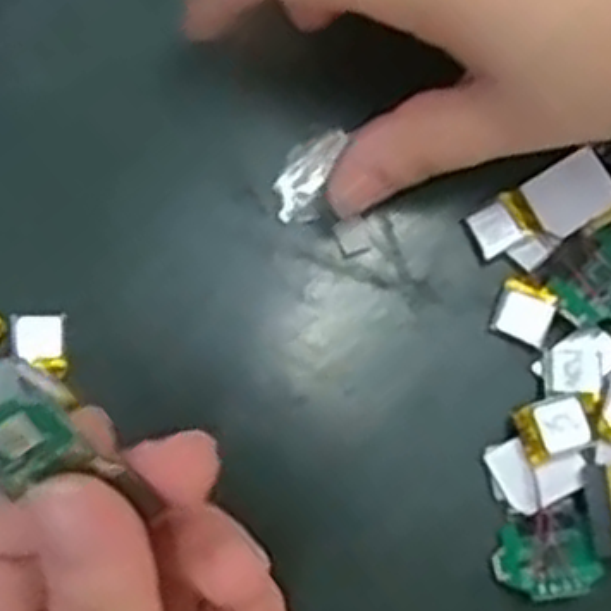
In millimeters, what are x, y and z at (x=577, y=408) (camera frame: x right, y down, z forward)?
(68, 26, 308)

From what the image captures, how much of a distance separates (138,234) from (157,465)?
121 mm

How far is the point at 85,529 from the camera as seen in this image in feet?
0.706

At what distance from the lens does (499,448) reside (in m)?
0.314

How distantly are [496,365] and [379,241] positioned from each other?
4.5 centimetres

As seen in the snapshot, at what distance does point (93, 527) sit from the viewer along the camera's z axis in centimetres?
21.6

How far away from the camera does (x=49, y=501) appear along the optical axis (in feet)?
0.696

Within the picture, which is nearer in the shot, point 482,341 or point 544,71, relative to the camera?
point 544,71

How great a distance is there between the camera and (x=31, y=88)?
1.073ft

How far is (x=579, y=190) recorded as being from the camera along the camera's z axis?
323 mm

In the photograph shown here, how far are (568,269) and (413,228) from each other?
4.2cm

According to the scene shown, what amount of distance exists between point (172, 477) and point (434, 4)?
0.407 feet

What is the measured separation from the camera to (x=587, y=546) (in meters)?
0.304

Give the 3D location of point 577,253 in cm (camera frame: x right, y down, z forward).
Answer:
(7.2, -1.4, 31.8)

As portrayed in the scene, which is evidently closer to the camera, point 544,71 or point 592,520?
point 544,71

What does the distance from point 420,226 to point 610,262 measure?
0.050 metres

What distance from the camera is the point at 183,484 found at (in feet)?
0.737

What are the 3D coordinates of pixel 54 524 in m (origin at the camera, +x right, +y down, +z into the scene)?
(-0.045, 0.039, 0.213)

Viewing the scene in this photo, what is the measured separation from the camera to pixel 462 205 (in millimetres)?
324

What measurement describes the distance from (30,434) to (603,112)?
0.149 meters
